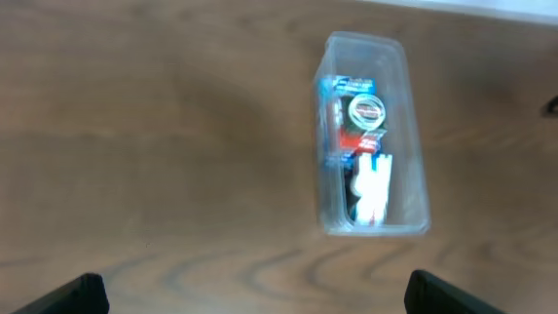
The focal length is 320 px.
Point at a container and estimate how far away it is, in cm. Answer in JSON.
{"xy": [364, 59], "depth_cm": 54.8}
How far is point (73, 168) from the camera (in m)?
0.47
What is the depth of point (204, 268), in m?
0.46
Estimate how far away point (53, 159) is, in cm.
47.1
